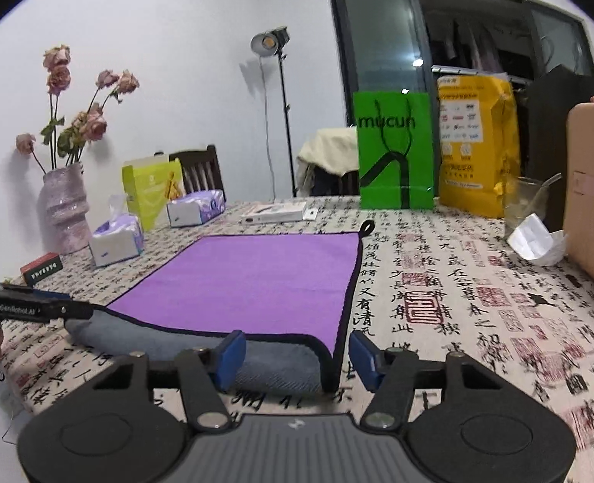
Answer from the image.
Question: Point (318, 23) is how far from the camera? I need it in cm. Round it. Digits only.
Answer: 169

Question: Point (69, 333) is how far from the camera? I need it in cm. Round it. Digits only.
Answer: 23

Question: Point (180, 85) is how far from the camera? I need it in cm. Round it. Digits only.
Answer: 115

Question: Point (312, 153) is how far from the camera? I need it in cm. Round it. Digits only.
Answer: 144

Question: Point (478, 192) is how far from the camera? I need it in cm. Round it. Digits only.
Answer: 52

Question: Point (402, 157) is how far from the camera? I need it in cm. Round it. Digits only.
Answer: 58

